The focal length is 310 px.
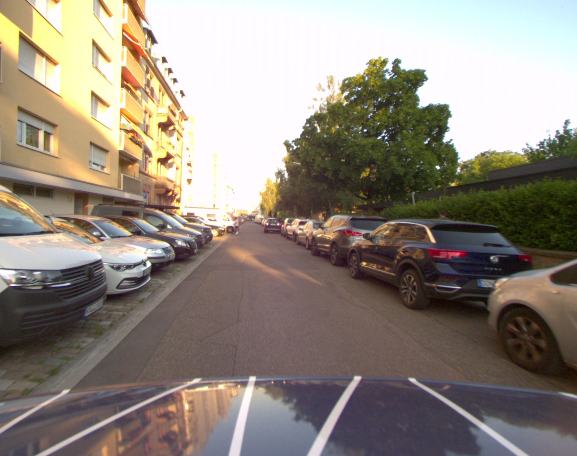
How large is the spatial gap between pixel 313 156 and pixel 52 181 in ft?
49.7

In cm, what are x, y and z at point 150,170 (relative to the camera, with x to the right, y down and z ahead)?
(-1219, -505, 2592)

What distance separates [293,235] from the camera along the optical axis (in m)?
20.9

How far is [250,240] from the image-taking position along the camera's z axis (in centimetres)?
2200

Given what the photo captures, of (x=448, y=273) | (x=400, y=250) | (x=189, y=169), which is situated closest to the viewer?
(x=448, y=273)

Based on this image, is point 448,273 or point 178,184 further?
point 178,184

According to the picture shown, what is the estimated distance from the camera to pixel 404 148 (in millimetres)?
18250

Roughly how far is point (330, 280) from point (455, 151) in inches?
804

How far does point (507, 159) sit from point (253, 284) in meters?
80.8

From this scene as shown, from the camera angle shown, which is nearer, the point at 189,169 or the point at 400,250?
the point at 400,250

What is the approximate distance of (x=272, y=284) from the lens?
7776 millimetres

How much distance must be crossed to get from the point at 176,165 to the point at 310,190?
49.3 feet

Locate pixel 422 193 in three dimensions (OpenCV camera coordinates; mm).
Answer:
(9025, -2390, 22566)

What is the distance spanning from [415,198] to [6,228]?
69.8 ft

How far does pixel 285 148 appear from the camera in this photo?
81.1 ft

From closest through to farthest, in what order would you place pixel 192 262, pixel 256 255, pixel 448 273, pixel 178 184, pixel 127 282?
pixel 448 273
pixel 127 282
pixel 192 262
pixel 256 255
pixel 178 184

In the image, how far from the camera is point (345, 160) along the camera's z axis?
75.7 feet

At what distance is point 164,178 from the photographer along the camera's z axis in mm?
27444

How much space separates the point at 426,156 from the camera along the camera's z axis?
19.3m

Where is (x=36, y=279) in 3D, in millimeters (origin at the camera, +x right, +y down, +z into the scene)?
(-2624, 538, 2953)

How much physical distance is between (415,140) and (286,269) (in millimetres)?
13431

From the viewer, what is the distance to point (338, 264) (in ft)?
32.8

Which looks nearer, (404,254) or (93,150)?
(404,254)
